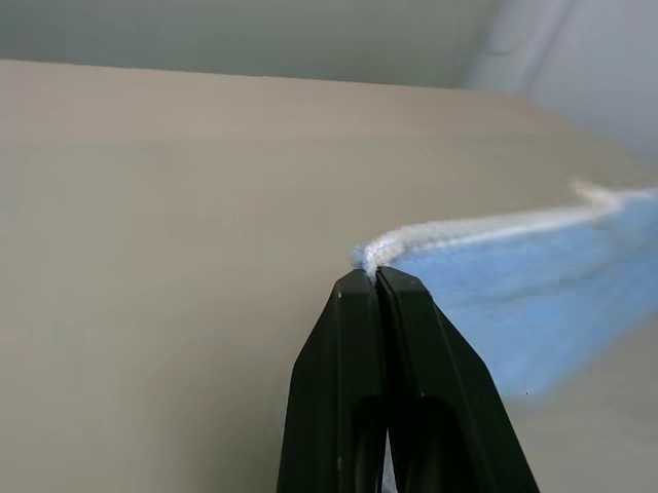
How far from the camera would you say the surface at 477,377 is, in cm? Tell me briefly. From where the picture was taken, the surface at 477,377 is about 6.4 cm away.
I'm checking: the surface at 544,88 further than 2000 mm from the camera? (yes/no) no
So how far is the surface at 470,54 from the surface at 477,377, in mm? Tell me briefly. distance from the surface at 470,54 to the surface at 477,377 is roughly 1033 mm
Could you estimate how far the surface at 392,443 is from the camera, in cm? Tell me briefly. The range from the camera to the surface at 392,443 is 6.9 cm.
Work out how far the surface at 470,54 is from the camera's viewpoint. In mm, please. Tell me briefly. In camera coordinates, the surface at 470,54 has a depth of 932 mm.
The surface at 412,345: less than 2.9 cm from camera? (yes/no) no
